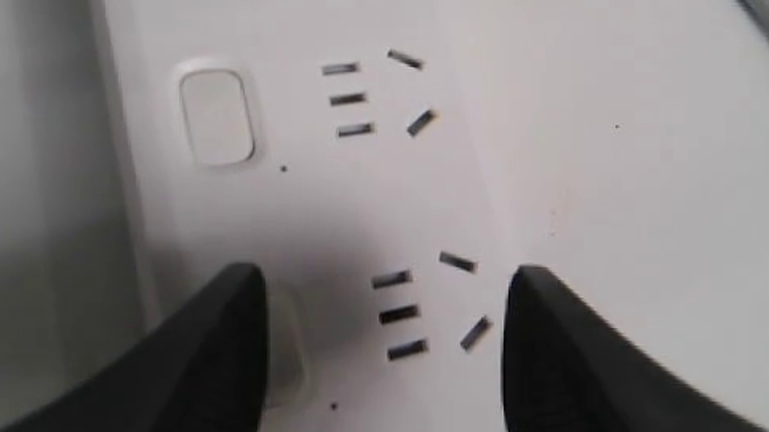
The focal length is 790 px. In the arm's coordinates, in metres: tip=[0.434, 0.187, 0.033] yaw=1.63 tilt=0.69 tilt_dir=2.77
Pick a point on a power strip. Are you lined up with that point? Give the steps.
Power strip: pixel (294, 141)
Going straight down, the gripper lands at: (340, 359)
Offset right in the picture ≈ -0.010 m
Offset up in the picture ≈ 0.040 m
Picture right, in the arm's axes = (cos(yaw), sin(yaw)) = (cos(1.63), sin(1.63)) = (-0.059, 0.998)
Picture up, in the arm's axes = (-sin(yaw), cos(yaw)) = (-0.998, -0.059)
Move = offset right × picture right + offset up × picture up = -0.010 × (-0.059, 0.998) + 0.040 × (-0.998, -0.059) = (-0.039, -0.012) m
New position = tip + move = (0.434, 0.187) + (-0.039, -0.012) = (0.395, 0.175) m
Distance to move = √((-0.039)² + (-0.012)²) = 0.041 m
Lined up (within 0.02 m)? 0.041 ≥ 0.02, so no
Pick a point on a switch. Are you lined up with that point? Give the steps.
Switch: pixel (213, 98)
Going straight down, the gripper lands at: (340, 359)
Offset right in the picture ≈ -0.025 m
Offset up in the picture ≈ 0.047 m
Picture right, in the arm's axes = (cos(yaw), sin(yaw)) = (cos(1.63), sin(1.63)) = (-0.059, 0.998)
Picture up, in the arm's axes = (-sin(yaw), cos(yaw)) = (-0.998, -0.059)
Move = offset right × picture right + offset up × picture up = -0.025 × (-0.059, 0.998) + 0.047 × (-0.998, -0.059) = (-0.045, -0.028) m
New position = tip + move = (0.434, 0.187) + (-0.045, -0.028) = (0.389, 0.159) m
Distance to move = √((-0.045)² + (-0.028)²) = 0.053 m
Lined up (within 0.02 m)? 0.053 ≥ 0.02, so no
